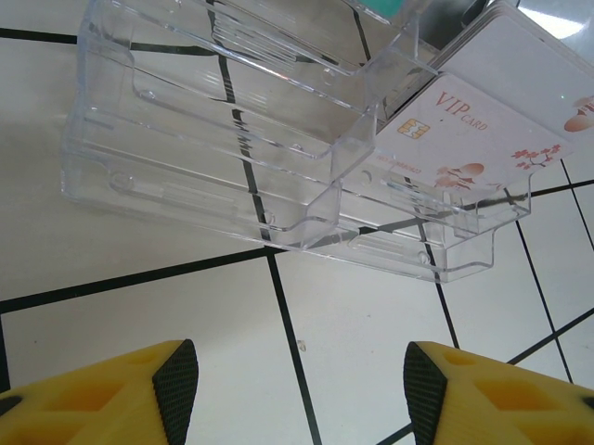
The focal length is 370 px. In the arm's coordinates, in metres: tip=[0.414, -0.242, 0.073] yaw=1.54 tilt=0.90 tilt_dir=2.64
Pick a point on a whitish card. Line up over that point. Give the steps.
Whitish card: pixel (501, 120)
Where the gripper would land: (221, 352)
Gap right in the picture ≈ 0.089 m
Gap up in the picture ≈ 0.091 m
Picture right, in the arm's axes = (cos(yaw), sin(yaw)) = (cos(1.54), sin(1.54)) = (0.031, 1.000)
Picture up, in the arm's axes = (-sin(yaw), cos(yaw)) = (-1.000, 0.031)
Move = gap right × picture right + gap up × picture up = 0.089 × (0.031, 1.000) + 0.091 × (-1.000, 0.031) = (-0.088, 0.092) m
Target = tip + move = (0.414, -0.242) + (-0.088, 0.092) = (0.326, -0.150) m
Length of the move = √((-0.088)² + 0.092²) = 0.127 m
Lined up before the move (within 0.02 m)? 0.127 ≥ 0.02, so no
